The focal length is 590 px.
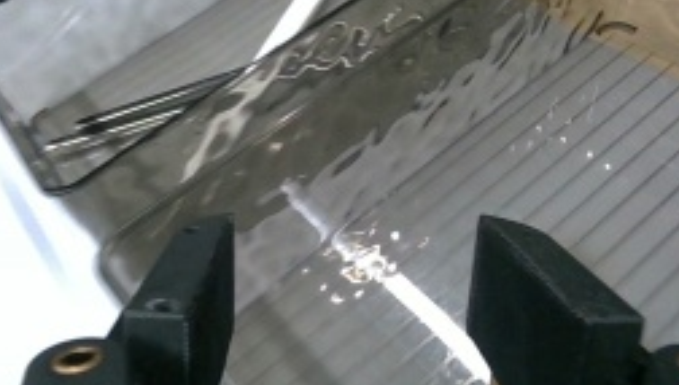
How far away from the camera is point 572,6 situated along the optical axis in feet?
0.880

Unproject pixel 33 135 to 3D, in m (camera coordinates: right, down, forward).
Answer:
(-0.167, -0.031, 0.309)

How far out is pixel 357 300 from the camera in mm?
228

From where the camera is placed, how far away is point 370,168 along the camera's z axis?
236 mm

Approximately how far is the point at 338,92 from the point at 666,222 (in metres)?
0.136

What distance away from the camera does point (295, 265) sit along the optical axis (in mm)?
241

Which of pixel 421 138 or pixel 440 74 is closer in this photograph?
pixel 440 74

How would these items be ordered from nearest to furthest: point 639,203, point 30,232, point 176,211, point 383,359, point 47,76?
1. point 176,211
2. point 383,359
3. point 639,203
4. point 30,232
5. point 47,76

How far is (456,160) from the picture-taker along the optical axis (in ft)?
0.860

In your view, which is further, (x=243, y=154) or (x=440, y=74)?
(x=440, y=74)

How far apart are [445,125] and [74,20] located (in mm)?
203

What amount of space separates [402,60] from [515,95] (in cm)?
9.2

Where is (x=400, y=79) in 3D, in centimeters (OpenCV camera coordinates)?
(2.1, -4.0, 21.4)

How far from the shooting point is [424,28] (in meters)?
0.206

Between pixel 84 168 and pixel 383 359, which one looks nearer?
pixel 383 359

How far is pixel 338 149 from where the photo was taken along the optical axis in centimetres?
21.4

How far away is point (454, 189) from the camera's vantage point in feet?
0.829

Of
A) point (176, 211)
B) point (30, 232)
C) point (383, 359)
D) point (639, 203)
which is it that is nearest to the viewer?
point (176, 211)

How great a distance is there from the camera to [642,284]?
0.217m

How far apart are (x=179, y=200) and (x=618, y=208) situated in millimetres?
169

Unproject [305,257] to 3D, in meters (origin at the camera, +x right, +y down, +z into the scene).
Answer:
(-0.014, 0.027, 0.242)

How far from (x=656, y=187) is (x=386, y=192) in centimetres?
10.6

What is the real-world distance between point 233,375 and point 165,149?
88mm
